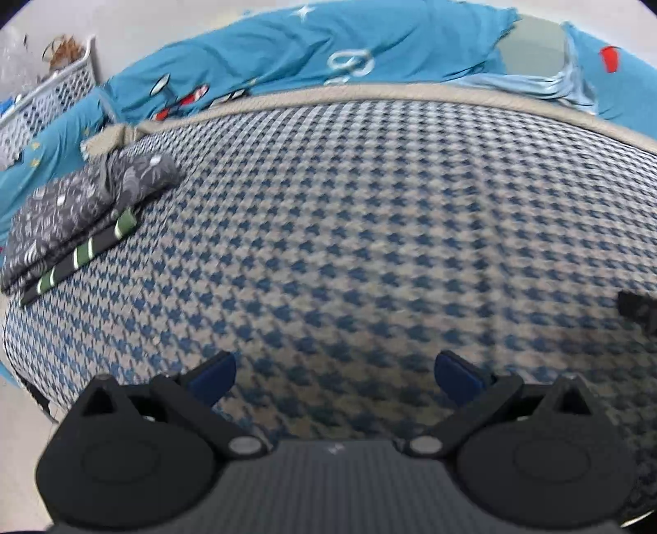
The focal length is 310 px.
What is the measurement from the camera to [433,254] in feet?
0.816

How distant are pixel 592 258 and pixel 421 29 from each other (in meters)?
0.422

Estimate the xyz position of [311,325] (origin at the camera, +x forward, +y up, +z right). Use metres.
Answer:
(0.224, -0.031, -0.018)

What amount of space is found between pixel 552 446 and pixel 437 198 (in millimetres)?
271

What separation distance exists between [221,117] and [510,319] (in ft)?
1.851

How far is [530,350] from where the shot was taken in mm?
182

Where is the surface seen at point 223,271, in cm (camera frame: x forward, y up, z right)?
(27.0, 1.0, -10.4)

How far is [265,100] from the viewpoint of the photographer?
0.463 metres

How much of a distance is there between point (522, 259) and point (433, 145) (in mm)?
182

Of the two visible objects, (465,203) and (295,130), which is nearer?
(465,203)

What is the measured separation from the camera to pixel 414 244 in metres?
0.257

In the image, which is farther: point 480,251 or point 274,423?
point 480,251

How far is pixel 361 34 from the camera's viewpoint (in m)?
0.378

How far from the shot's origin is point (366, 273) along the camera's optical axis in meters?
0.246

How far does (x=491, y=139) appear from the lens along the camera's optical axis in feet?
1.070

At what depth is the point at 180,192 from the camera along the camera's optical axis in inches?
13.69

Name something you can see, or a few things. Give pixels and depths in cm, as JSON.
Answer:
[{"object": "blue airplane-print bedding", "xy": [288, 54], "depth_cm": 41.7}, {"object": "dark green-striped garment", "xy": [82, 255], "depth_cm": 29.9}, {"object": "houndstooth bed cover", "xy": [370, 230], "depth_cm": 27.4}]
